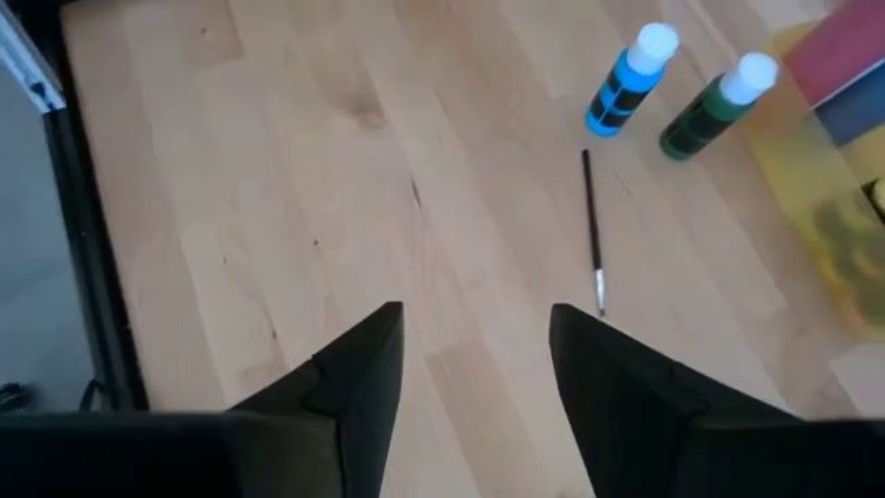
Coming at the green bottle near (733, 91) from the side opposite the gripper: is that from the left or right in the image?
right
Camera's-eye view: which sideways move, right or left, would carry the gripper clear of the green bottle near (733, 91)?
left
